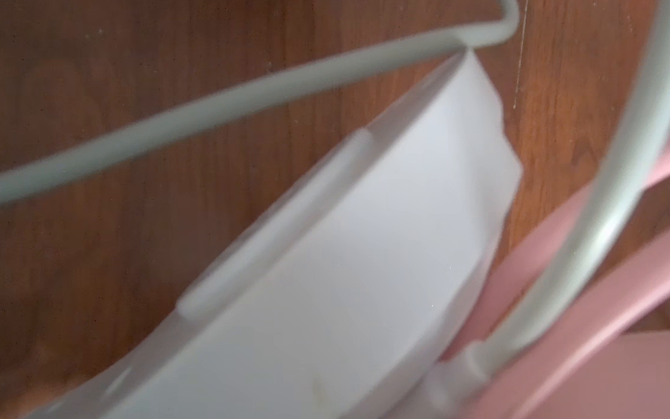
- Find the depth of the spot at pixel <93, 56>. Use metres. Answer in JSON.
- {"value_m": 0.130}
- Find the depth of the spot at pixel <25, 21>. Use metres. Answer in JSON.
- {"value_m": 0.127}
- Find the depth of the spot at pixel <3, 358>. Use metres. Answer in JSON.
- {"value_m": 0.125}
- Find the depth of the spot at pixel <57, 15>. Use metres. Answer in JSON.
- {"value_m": 0.128}
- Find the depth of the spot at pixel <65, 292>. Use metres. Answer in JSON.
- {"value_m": 0.128}
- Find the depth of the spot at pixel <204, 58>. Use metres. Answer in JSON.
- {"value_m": 0.137}
